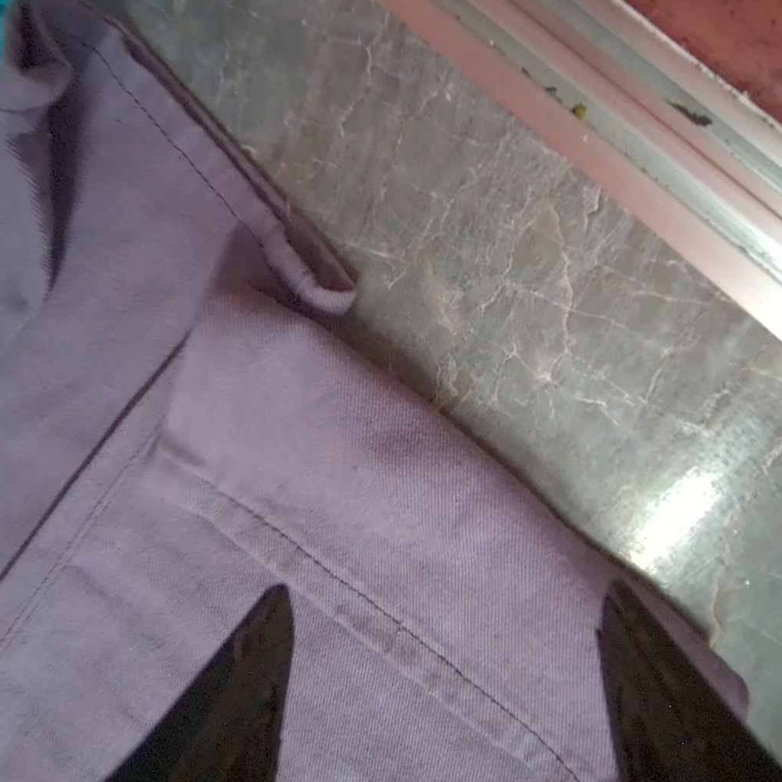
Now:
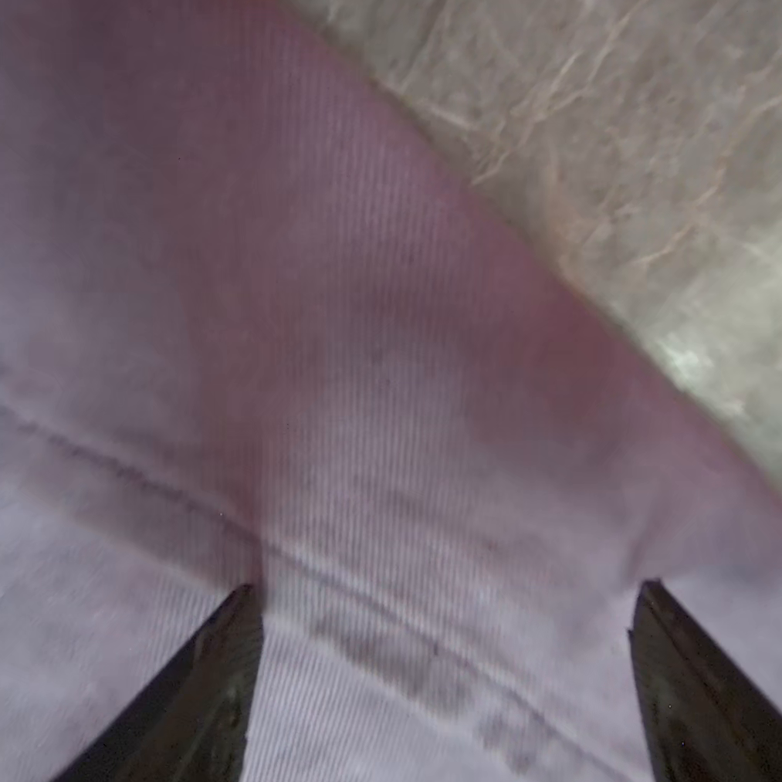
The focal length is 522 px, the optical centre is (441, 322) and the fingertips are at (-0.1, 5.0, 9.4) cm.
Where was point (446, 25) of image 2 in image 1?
[373, 215]
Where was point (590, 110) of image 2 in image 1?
[443, 241]
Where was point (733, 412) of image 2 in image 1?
[546, 380]
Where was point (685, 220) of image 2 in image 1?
[499, 284]
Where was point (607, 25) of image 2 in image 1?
[444, 204]
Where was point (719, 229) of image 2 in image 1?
[516, 286]
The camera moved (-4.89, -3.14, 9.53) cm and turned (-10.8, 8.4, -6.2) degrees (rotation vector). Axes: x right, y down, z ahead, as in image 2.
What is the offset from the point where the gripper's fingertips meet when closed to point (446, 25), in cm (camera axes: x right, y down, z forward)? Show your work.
Match in image 1: (373, 215)
Lens distortion: small
With the camera's turn undone = (373, 215) rotated by (10.8, -8.4, 6.2) degrees = (305, 90)
Parallax in x = 305 - 446 = -141 px
Pixels from centre = 305 - 441 = -136 px
Depth = (focal length * move right - pixels from centre * move ahead) / parallax = (522 * (-4.89) - (-136) * 9.53) / (-141) = (-2552.58 - (-1296.08)) / (-141) = -1256.5 / (-141) = 8.9 cm
Right of the camera ~ 0.1 cm
Down from the camera ~ -4.7 cm
From the fingertips = (right, down, depth) - fingertips = (0.1, -4.7, 8.9) - (-0.1, 5.0, 9.4) = (0.2, -9.7, -0.5) cm
Would closing now pinch that exact spot? no
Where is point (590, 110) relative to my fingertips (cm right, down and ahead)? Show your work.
Match in image 1: (443, 241)
Lens distortion: small
With the camera's turn undone = (443, 241) rotated by (10.8, -8.4, 6.2) degrees = (379, 131)
Parallax in x = 379 - 590 = -211 px
Pixels from centre = 379 - 441 = -62 px
Depth = (focal length * move right - pixels from centre * move ahead) / parallax = (522 * (-4.89) - (-62) * 9.53) / (-211) = (-2552.58 - (-590.86)) / (-211) = -1961.72 / (-211) = 9.3 cm
Right of the camera ~ 2.7 cm
Down from the camera ~ -3.5 cm
From the fingertips = (right, down, depth) - fingertips = (2.7, -3.5, 9.3) - (-0.1, 5.0, 9.4) = (2.8, -8.5, -0.1) cm
Would closing now pinch that exact spot? no
